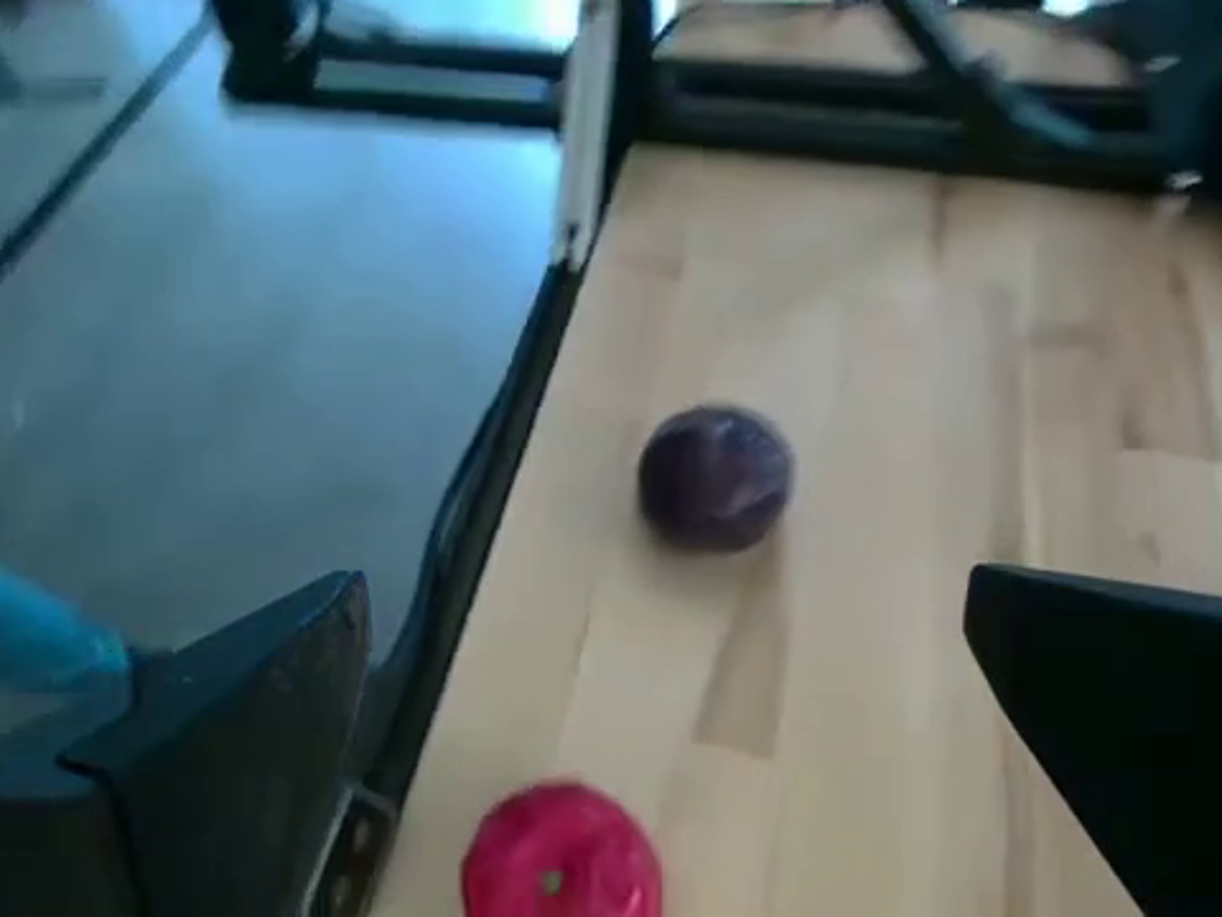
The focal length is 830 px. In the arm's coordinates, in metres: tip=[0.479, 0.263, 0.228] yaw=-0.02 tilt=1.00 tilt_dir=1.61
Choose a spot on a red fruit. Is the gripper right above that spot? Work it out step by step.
Red fruit: pixel (561, 862)
Spot straight below the gripper: (680, 891)
Offset right in the picture ≈ -0.036 m
Offset up in the picture ≈ -0.001 m
Picture right, in the arm's axes = (cos(yaw), sin(yaw)) = (cos(-0.02), sin(-0.02)) = (1.000, -0.020)
Picture up, in the arm's axes = (-sin(yaw), cos(yaw)) = (0.020, 1.000)
Move = offset right × picture right + offset up × picture up = -0.036 × (1.000, -0.020) + (-0.001) × (0.020, 1.000) = (-0.036, 0.000) m
Target = tip + move = (0.479, 0.263) + (-0.036, 0.000) = (0.443, 0.263) m
Length of the move = √((-0.036)² + 0.000²) = 0.036 m
Lined up (within 0.02 m)? 0.036 ≥ 0.02, so no
